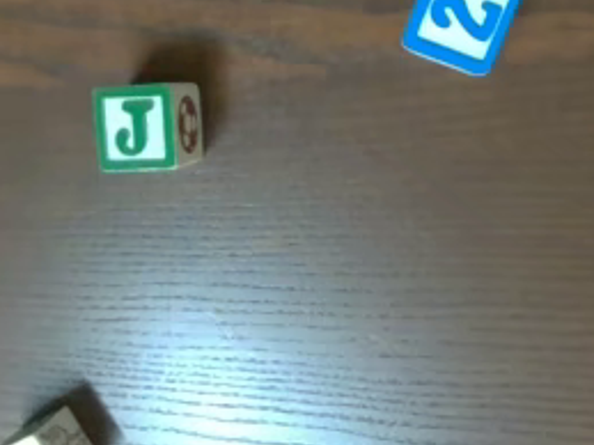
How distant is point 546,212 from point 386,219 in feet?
0.189

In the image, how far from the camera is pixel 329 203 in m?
0.285

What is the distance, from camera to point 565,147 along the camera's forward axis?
26.4 cm

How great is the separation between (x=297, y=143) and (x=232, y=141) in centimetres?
2.5

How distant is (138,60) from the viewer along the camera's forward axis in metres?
0.289

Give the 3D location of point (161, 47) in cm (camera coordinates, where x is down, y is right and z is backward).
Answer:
(-6.7, -5.2, -28.6)

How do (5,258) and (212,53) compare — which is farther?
(5,258)

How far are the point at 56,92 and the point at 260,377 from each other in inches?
5.56

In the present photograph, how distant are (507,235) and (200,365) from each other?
13.4 cm

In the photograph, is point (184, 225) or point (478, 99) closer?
point (478, 99)

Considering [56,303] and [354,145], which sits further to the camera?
[56,303]

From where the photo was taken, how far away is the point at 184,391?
31.2 centimetres

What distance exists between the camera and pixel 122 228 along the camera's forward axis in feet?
0.996

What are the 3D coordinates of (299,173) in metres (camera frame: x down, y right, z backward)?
(-0.019, 0.001, -0.285)

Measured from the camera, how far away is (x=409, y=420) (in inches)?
11.61

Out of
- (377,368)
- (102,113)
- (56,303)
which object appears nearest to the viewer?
(102,113)

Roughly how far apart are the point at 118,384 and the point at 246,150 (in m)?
0.118

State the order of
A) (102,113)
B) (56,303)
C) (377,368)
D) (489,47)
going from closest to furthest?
(489,47) < (102,113) < (377,368) < (56,303)

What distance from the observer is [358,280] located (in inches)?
11.35

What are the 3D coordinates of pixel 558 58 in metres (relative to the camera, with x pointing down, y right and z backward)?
(-0.056, 0.089, -0.259)

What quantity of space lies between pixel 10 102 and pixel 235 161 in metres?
0.097

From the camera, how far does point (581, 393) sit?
27.9cm

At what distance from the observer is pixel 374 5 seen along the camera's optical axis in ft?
0.879
